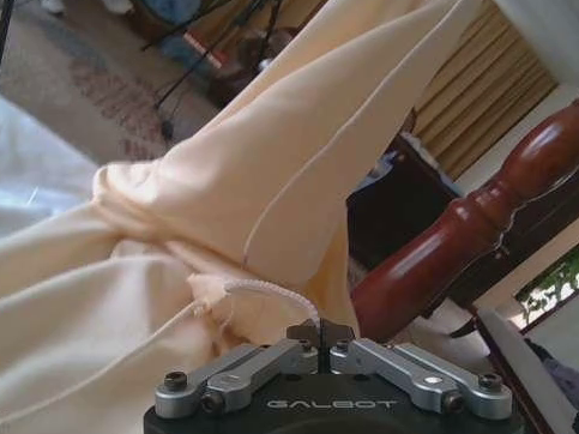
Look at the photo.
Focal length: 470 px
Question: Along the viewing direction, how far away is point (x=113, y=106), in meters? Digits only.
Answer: 2.225

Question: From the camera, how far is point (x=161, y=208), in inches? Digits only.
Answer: 13.7

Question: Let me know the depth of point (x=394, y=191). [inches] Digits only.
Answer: 125.4

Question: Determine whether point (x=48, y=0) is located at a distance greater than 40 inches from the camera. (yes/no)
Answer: yes

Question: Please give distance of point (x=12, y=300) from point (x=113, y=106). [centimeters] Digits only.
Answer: 216.0

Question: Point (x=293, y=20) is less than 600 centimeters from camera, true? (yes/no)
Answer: yes

